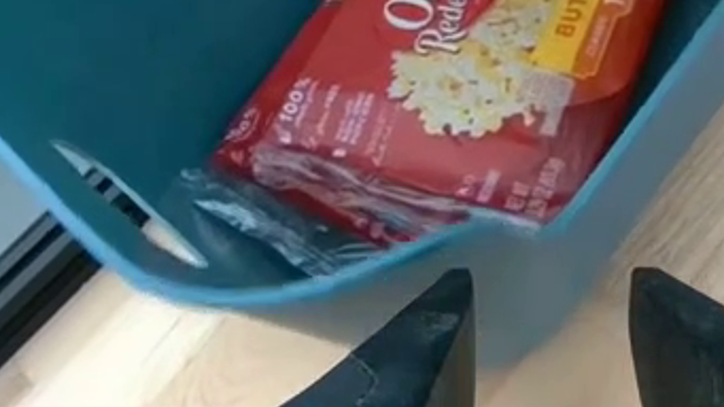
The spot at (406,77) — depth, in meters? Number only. 0.23
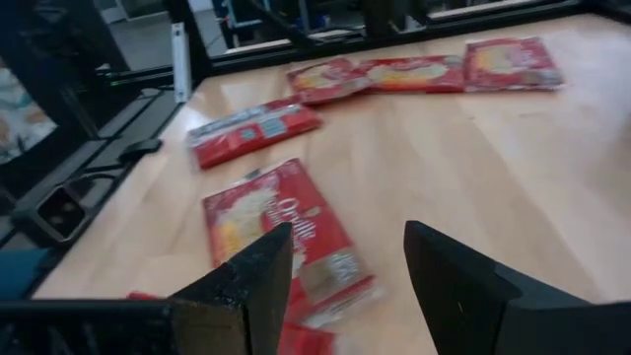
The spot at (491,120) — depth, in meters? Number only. 0.34
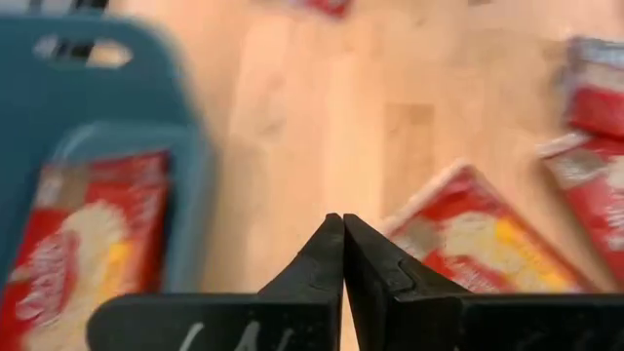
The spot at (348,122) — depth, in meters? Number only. 0.29
